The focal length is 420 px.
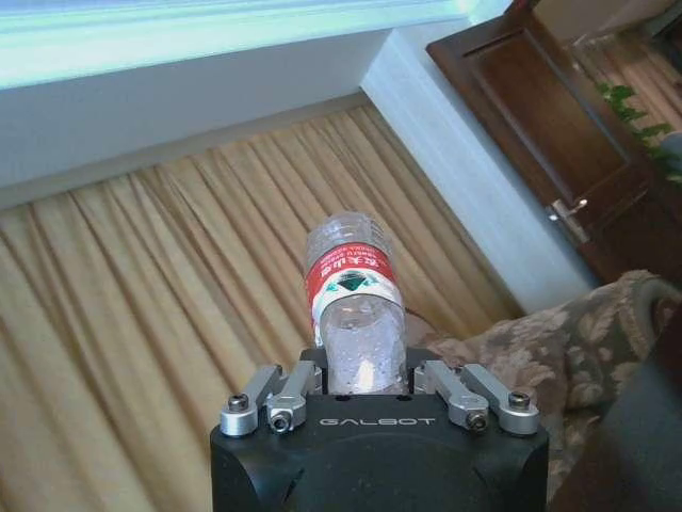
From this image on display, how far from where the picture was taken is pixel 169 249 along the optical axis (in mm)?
2098

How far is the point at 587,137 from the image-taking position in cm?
220.1

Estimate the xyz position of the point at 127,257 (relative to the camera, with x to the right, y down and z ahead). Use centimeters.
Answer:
(-103.9, -1.8, 200.7)

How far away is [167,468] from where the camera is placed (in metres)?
1.748

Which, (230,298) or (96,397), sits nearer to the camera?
(96,397)

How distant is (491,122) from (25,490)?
8.224 feet

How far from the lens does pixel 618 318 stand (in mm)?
1137

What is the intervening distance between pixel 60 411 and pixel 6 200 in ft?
3.106

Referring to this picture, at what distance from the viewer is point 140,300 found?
195.8cm

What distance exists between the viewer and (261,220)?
2.420 meters

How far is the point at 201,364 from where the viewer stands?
6.383ft

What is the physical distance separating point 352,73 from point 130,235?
1.525 metres

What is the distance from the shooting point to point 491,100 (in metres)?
2.108

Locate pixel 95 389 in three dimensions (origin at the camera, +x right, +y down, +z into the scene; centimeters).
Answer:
(-103.8, 53.8, 174.1)

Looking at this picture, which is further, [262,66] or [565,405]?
[262,66]

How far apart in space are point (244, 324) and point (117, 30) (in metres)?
1.353

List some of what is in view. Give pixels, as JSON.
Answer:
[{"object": "bottle", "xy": [354, 309]}]
